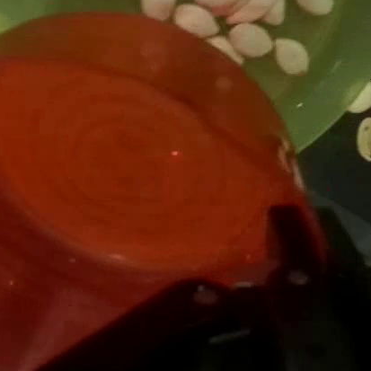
How far is the surface at x=1, y=287 from where the picture was taken? Reply in plain English. About 0.200 m from the camera.
Now determine: the surface at x=129, y=279 or the surface at x=227, y=3, which is farther from the camera? Reply in plain English. The surface at x=227, y=3, by depth.
Verify: the surface at x=367, y=235 has smaller depth from the camera than the surface at x=137, y=210. (Y/N) N
Measure how far the surface at x=367, y=235 and the surface at x=137, y=210 are from each other. Reply in plain English. About 0.163 m.
what is distance of the surface at x=129, y=252 to the camera
Reply in plain English. 0.212 m.
Let me know the depth of the surface at x=125, y=186. Reply in plain English. Depth: 0.203 m.
How long would a straight line from the surface at x=1, y=287 to the surface at x=125, y=186 be? Reply in plain English. Around 0.048 m, point to point.
